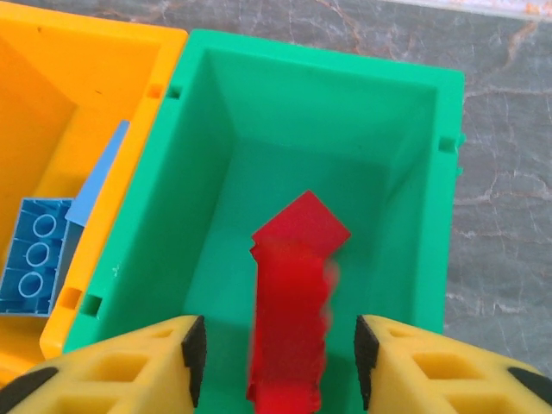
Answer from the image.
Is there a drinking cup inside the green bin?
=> No, there is no cup in the green bin.
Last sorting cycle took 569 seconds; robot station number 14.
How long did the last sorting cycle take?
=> 569 seconds
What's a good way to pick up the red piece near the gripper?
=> Grip its sides gently and lift straight up
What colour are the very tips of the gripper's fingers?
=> Black
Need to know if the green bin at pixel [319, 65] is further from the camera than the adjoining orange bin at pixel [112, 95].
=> nope
